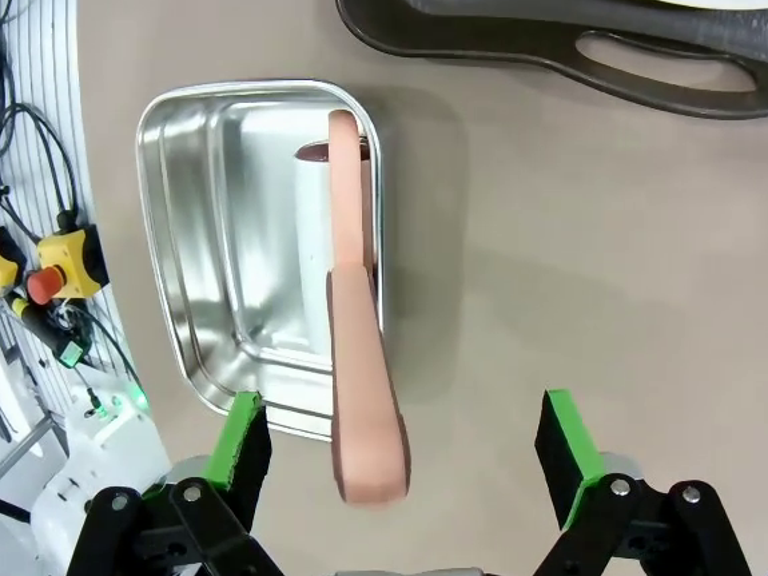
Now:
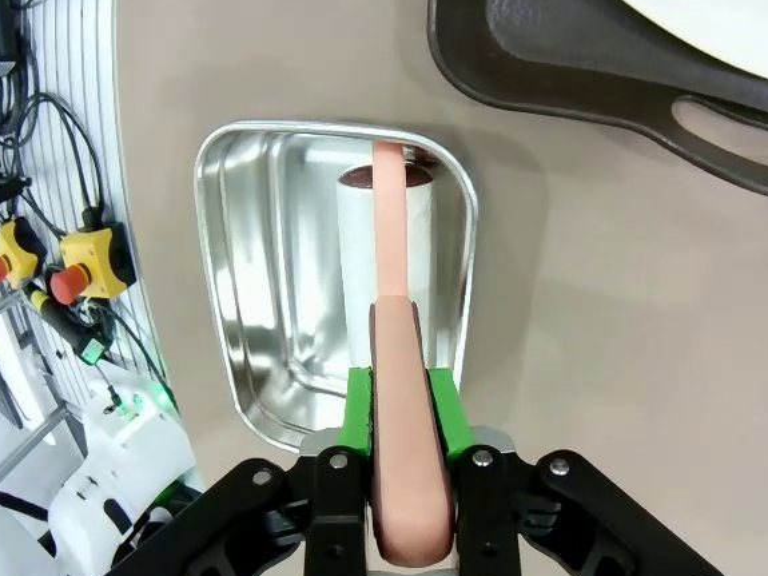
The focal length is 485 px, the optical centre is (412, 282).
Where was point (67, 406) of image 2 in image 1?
[52, 416]
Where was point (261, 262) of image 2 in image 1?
[202, 233]
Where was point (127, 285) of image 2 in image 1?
[101, 285]
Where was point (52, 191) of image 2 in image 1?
[30, 200]
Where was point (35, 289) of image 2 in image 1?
[16, 297]
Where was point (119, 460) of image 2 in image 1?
[98, 460]
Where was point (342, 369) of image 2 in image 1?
[293, 340]
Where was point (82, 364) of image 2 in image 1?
[62, 368]
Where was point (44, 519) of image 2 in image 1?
[27, 521]
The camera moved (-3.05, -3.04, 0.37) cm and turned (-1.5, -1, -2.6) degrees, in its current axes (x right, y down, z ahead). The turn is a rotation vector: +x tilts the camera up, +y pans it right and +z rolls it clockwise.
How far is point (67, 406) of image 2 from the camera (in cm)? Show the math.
In image 1: (52, 416)
Lens distortion: too large to triangulate
Estimated depth ≈ 78.2 cm
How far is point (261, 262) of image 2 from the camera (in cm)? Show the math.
In image 1: (202, 233)
Lens distortion: too large to triangulate
Estimated depth ≈ 25.9 cm
